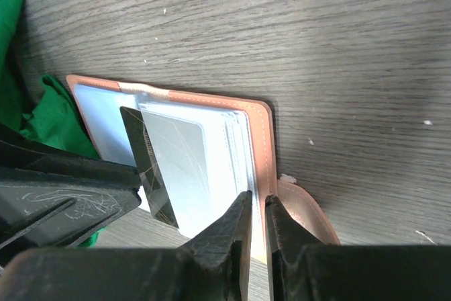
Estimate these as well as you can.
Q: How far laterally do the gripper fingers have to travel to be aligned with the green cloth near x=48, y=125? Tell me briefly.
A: Close to 17.7 cm left.
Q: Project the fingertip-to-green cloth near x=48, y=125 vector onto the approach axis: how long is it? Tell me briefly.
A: About 9.8 cm along the axis.
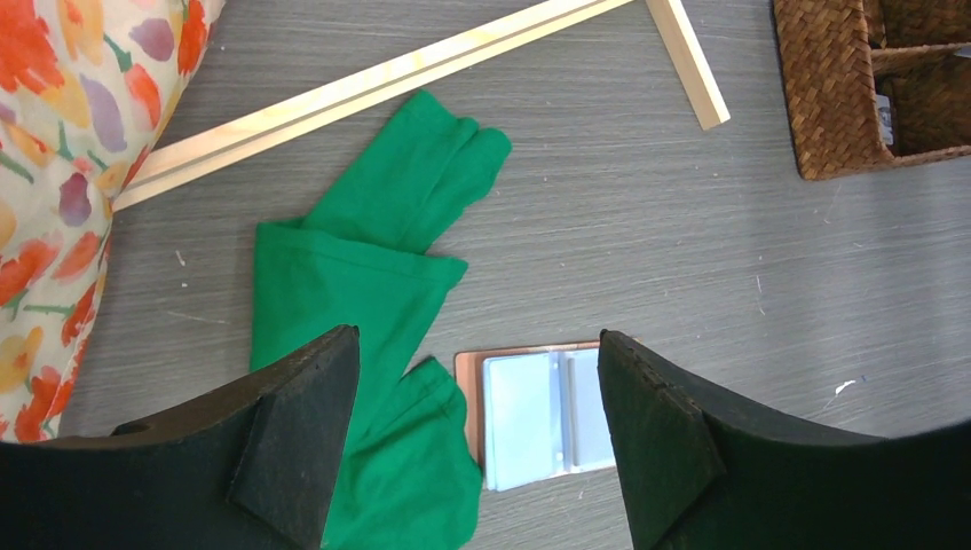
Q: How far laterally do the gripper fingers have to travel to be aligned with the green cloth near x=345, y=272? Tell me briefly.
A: Close to 8.6 cm left.
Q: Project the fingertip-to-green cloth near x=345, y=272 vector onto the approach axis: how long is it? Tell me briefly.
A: About 12.2 cm along the axis.
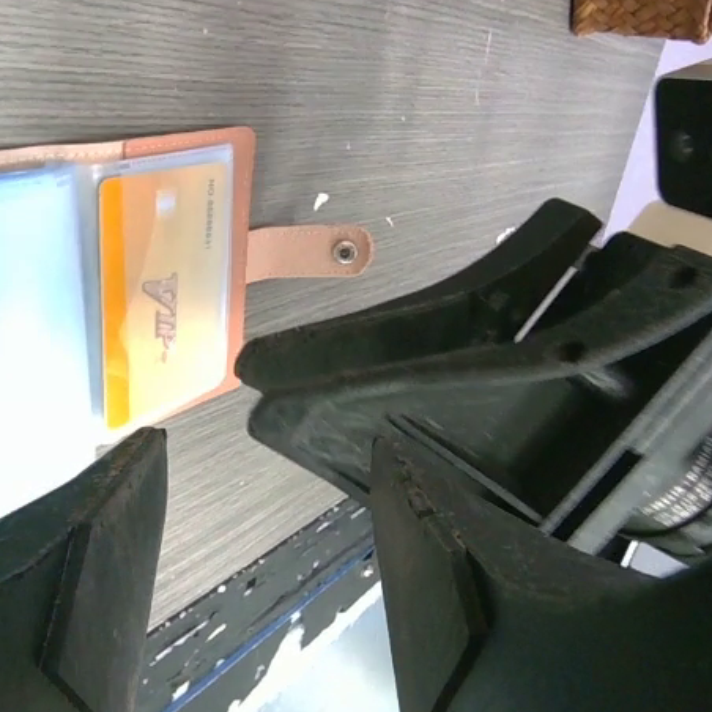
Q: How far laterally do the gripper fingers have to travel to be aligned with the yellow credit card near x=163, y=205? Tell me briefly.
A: Close to 3.4 cm left.
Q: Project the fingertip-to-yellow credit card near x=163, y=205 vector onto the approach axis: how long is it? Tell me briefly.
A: About 9.6 cm along the axis.
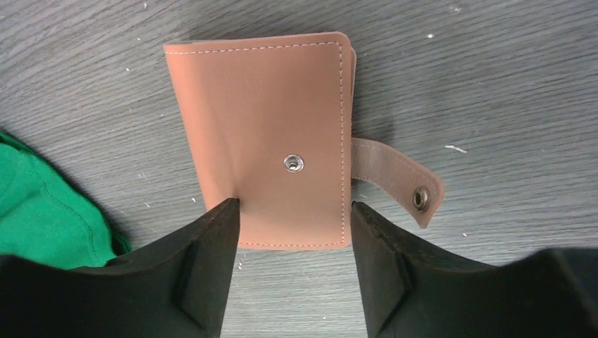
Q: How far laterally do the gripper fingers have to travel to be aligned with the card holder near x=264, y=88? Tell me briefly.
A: Close to 1.0 cm left.
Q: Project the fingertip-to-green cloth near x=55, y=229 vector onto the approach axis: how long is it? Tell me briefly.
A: About 1.9 cm along the axis.
